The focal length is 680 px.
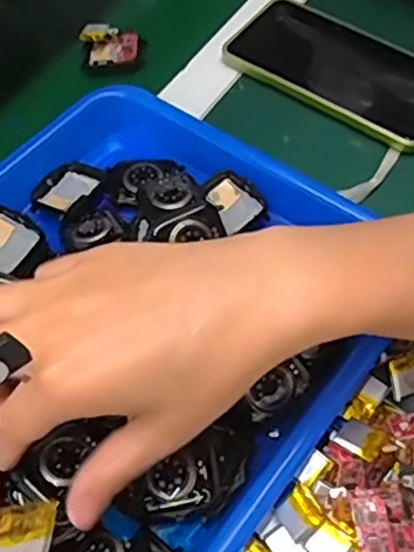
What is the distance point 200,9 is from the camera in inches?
39.65

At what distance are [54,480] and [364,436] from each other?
14.1cm

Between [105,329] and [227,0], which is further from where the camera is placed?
[227,0]

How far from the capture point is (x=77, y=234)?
384 millimetres

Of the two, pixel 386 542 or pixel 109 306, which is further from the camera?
pixel 386 542

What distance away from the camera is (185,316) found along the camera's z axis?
24.0cm

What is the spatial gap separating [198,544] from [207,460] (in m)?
0.041

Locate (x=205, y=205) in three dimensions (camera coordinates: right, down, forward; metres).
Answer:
(-0.001, -0.040, 0.378)

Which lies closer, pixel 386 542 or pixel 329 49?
pixel 386 542

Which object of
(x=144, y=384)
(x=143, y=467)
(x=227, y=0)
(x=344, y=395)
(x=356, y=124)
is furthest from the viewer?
(x=227, y=0)

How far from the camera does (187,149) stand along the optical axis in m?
0.424

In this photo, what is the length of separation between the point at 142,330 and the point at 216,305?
0.028 m

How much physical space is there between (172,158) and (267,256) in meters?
0.200

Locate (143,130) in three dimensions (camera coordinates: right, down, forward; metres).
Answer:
(-0.041, -0.094, 0.437)

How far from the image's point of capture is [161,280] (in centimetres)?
24.9

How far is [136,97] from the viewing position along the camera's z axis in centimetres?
43.1

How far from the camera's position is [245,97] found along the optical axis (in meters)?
0.476

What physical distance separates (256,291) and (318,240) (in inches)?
1.55

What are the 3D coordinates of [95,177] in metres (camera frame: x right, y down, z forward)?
(-0.070, -0.062, 0.423)

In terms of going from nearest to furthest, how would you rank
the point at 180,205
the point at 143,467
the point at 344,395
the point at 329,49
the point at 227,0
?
the point at 143,467
the point at 344,395
the point at 180,205
the point at 329,49
the point at 227,0

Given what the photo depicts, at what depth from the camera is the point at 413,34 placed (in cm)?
50.2

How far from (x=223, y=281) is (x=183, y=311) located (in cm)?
1.9

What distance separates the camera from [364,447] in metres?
0.308
